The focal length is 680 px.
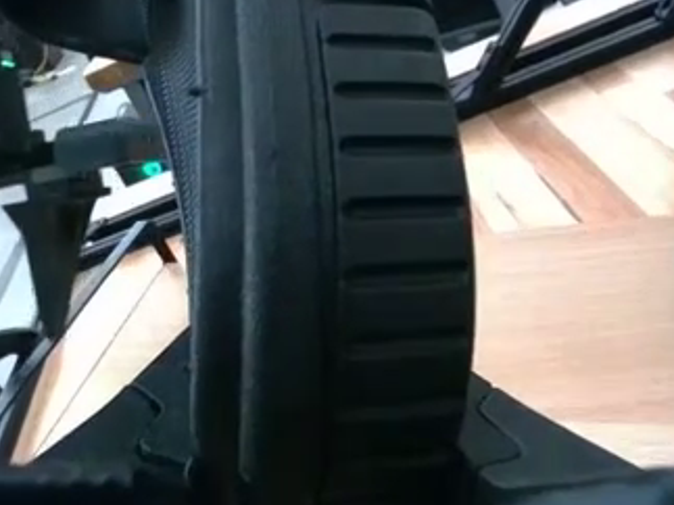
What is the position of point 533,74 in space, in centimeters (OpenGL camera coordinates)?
(19.6, 18.2, -71.2)

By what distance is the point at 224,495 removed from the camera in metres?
0.06

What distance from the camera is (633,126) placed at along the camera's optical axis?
2.048 ft

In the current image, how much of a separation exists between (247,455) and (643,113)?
25.58 inches

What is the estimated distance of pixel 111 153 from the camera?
1.024 ft

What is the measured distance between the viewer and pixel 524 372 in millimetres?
459

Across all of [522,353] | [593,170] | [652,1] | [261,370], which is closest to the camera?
[261,370]

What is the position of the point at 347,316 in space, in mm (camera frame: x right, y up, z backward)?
(1, -6, -63)

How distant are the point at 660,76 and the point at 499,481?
2.305 feet

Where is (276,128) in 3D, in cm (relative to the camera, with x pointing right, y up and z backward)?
(-0.6, 1.2, -6.3)

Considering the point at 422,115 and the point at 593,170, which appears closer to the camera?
the point at 422,115

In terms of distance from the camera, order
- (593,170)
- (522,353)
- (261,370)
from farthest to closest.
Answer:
(593,170), (522,353), (261,370)

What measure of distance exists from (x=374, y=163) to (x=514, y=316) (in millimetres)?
453

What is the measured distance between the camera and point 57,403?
0.59 metres

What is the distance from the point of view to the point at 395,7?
0.07 meters

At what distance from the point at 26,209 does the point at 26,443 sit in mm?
337

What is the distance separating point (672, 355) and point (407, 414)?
416 millimetres

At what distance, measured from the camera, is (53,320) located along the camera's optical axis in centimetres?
34.6

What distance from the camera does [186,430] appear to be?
0.212 ft

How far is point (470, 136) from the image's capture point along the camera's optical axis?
2.322 ft

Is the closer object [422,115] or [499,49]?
[422,115]

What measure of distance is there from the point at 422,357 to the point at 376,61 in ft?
0.10
